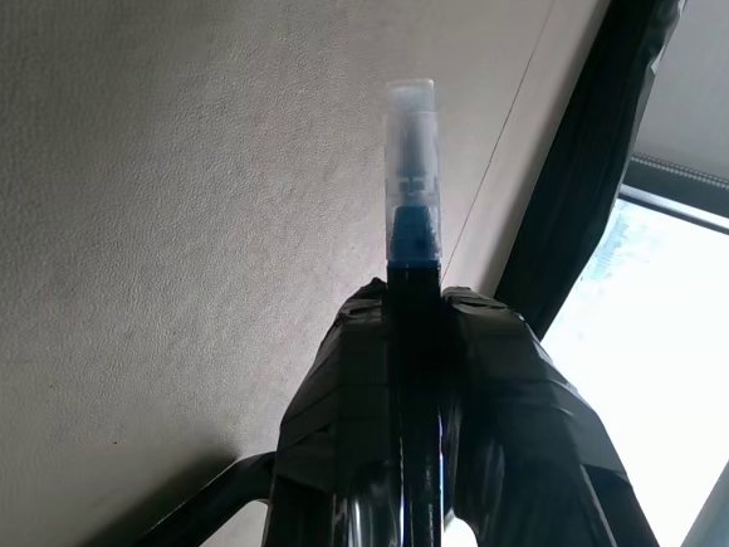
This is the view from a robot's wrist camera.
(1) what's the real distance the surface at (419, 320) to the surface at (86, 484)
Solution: Around 62 millimeters.
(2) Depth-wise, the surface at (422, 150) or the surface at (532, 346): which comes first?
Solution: The surface at (532, 346) is closer to the camera.
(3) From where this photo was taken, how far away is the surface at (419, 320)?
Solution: Depth: 86 millimeters.
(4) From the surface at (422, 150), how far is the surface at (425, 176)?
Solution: My estimate is 5 millimeters.
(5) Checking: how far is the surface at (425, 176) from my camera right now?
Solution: The camera is 89 millimeters from the surface at (425, 176).
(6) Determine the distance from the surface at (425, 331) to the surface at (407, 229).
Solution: approx 18 millimeters
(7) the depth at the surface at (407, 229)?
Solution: It's roughly 89 millimeters from the lens.
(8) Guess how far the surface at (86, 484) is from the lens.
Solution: The camera is 82 millimeters from the surface at (86, 484).
